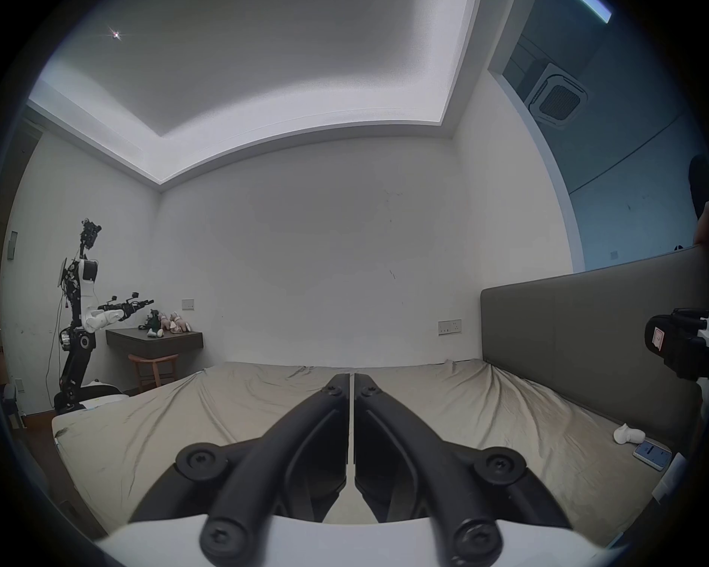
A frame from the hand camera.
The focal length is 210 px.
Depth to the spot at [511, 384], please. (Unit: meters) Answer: 0.79
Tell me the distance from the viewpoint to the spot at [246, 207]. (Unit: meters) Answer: 1.61
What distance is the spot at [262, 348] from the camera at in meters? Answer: 1.49
